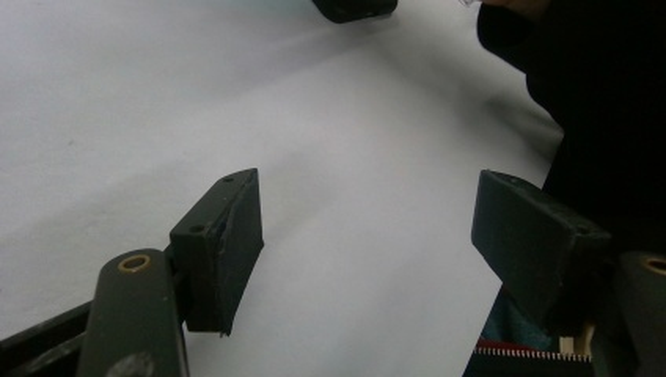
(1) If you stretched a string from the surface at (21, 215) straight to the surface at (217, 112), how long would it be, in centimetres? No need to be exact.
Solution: 8 cm
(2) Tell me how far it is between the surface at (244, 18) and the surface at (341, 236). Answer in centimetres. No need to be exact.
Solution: 13 cm
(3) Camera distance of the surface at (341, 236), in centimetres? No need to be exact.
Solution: 16 cm
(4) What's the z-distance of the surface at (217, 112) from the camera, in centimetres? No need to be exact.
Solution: 16 cm
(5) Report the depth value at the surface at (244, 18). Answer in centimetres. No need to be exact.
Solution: 19 cm
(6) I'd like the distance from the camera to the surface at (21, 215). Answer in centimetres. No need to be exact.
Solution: 11 cm
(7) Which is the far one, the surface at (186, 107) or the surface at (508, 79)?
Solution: The surface at (508, 79)
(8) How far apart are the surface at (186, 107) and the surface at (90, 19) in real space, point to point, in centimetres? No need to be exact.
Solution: 6 cm
